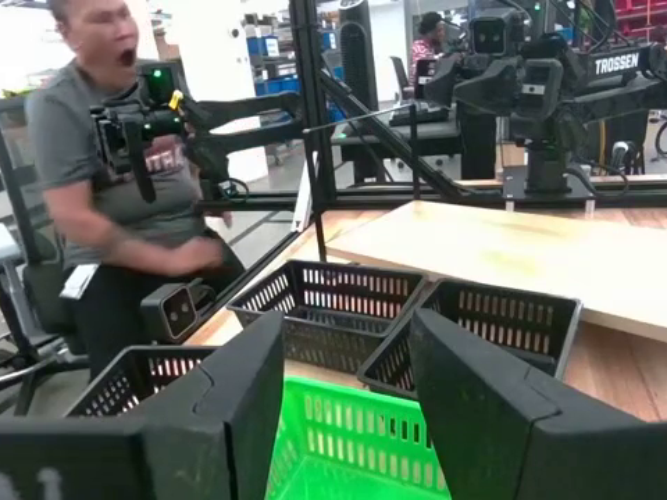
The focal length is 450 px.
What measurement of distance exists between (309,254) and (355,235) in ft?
0.336

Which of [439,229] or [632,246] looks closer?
[632,246]

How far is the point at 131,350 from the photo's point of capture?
0.333m

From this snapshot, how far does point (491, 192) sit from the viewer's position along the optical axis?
0.759 metres

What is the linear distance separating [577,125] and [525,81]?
175 mm

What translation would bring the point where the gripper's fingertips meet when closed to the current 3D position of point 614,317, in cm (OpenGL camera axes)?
(20.3, -3.1, -23.4)

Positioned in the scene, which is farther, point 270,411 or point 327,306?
point 327,306

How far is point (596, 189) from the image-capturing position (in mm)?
722

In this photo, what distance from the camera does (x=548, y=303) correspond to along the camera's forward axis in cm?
36.1

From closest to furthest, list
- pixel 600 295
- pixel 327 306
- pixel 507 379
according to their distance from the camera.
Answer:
pixel 507 379, pixel 600 295, pixel 327 306

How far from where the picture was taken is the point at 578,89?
635 millimetres

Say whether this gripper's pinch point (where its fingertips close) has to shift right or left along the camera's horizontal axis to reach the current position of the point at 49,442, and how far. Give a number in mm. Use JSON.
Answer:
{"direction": "left", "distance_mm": 25}

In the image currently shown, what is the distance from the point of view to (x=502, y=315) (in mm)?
385

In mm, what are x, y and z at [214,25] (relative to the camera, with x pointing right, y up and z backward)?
(-799, 1502, -2955)

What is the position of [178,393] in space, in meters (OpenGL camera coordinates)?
(-0.022, -0.021, -0.063)

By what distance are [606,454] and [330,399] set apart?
0.799 ft

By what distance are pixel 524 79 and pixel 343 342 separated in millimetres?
377

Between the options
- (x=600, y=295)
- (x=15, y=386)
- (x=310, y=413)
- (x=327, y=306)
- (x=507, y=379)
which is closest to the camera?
(x=507, y=379)

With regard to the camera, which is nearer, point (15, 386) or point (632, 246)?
point (632, 246)

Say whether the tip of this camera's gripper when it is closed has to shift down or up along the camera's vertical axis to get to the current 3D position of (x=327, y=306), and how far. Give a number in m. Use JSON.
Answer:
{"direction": "down", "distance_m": 0.041}

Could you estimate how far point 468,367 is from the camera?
3.00 inches

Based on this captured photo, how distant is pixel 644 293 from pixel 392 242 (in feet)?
0.771

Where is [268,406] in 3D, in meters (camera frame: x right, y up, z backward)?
(-0.012, -0.028, -0.080)

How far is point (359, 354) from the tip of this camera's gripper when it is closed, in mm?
270

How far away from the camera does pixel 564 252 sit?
44.1 centimetres

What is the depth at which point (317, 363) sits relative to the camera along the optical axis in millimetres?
402
